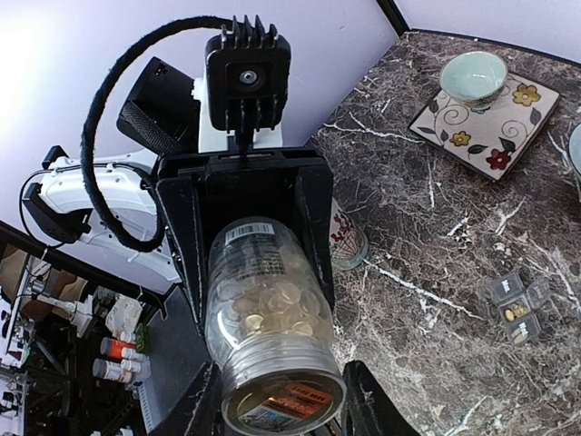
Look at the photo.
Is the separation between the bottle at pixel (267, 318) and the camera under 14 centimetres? Yes
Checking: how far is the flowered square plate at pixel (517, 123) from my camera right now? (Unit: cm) 37.1
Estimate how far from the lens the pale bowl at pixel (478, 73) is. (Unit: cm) 41.3
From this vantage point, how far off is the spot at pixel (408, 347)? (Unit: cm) 36.7
